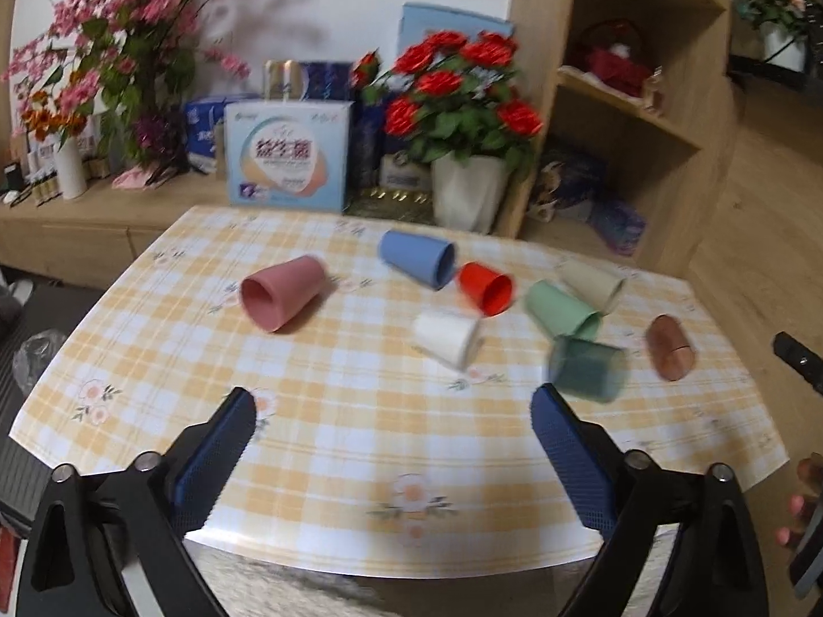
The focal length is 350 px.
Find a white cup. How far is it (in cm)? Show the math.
Pixel: (449, 337)
Edge pixels: (441, 362), (448, 312)
Apparent size = sqrt((448 - 441)^2 + (362 - 312)^2) = 50 px
Real size ≈ 5.6 cm
Depth = focal length * real size / apparent size = 350 * 5.6 / 50 = 39.2 cm
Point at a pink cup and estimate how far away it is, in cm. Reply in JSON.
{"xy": [275, 293], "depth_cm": 36.8}
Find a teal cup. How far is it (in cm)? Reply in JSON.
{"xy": [556, 312], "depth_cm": 43.0}
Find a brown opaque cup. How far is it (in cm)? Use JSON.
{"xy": [673, 356], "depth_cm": 39.1}
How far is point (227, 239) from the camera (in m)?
0.564
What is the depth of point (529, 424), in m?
0.339
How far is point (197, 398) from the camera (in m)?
0.311
